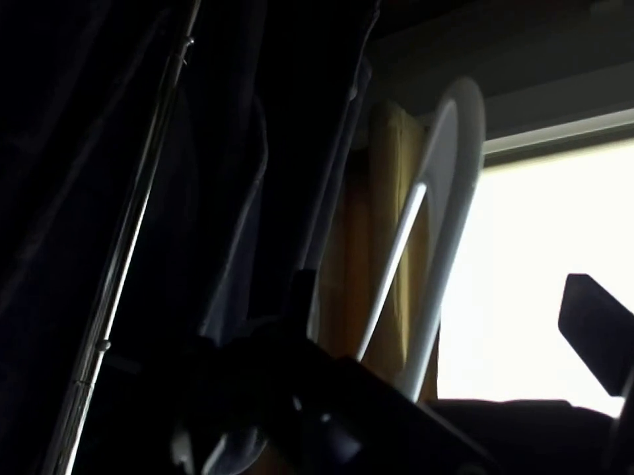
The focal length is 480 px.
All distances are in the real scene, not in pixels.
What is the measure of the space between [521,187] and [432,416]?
3.900 feet

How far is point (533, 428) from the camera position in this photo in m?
0.086

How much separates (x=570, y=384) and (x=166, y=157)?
90.2 cm

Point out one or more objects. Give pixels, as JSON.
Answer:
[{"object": "hanger", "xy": [443, 255]}]

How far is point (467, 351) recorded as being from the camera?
3.698 ft

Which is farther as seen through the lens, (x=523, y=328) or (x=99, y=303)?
(x=523, y=328)

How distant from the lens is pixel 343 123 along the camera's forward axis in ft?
2.382

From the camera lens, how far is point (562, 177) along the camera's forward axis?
3.608 feet

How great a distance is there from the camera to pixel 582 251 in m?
1.034

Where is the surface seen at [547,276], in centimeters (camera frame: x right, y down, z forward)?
(52.2, 8.8, 106.6)

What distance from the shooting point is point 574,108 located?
1061 mm

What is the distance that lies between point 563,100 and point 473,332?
1.899ft

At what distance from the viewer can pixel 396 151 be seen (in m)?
1.065

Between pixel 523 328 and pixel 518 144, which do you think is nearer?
pixel 523 328

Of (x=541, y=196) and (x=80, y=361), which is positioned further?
(x=541, y=196)

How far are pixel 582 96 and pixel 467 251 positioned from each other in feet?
1.444

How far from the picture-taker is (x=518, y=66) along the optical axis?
1.180 meters

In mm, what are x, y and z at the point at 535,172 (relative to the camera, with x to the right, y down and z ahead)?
(529, -158, 1143)
